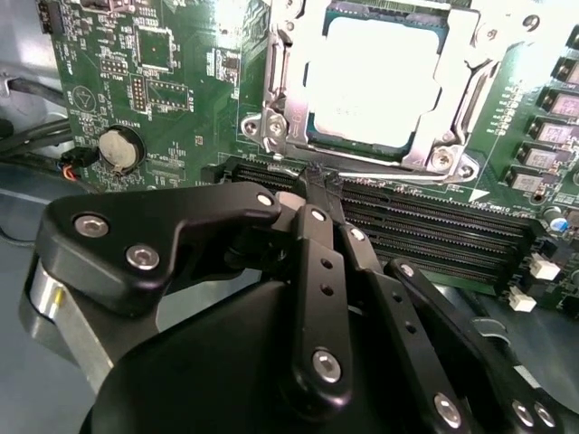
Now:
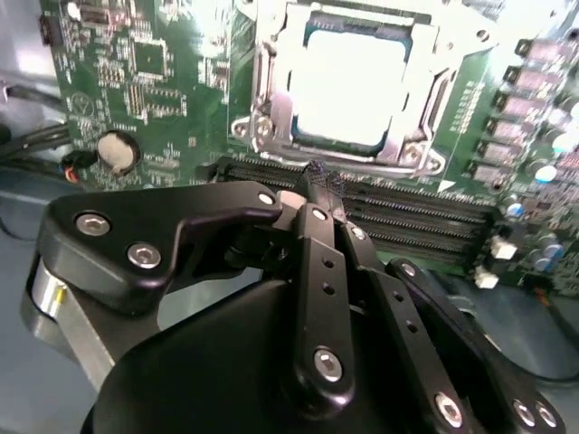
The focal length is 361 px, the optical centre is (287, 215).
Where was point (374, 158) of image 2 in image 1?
[399, 162]
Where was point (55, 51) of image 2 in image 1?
[55, 39]
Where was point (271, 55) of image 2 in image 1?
[287, 45]
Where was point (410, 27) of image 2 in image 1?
[446, 12]
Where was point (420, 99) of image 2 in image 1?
[454, 95]
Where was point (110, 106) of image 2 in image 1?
[113, 100]
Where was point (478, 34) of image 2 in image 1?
[525, 21]
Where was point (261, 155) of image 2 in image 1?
[274, 156]
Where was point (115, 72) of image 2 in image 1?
[118, 63]
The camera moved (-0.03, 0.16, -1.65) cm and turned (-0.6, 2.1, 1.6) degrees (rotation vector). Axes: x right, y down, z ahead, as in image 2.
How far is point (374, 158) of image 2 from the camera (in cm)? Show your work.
Match in image 1: (399, 162)
Lens distortion: small
Without the rotation = (399, 162) rotated by (0.6, -2.1, -1.6) degrees = (383, 156)
Disparity in x = 383 - 374 = 9 px, too small to triangulate
Depth ≈ 16.7 cm
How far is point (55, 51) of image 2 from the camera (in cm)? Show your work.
Match in image 1: (55, 39)
Lens distortion: small
Without the rotation = (55, 39) rotated by (0.6, -2.1, -1.6) degrees = (29, 37)
Disparity in x = 29 - 55 = -26 px
Pixels from centre = 29 - 287 = -258 px
Depth = (focal length * move right - pixels from centre * move ahead) / disparity = (361 * (-0.03) - (-258) * (-1.65)) / (-26) = (-10.83 - 425.7) / (-26) = -436.53 / (-26) = 16.8 cm
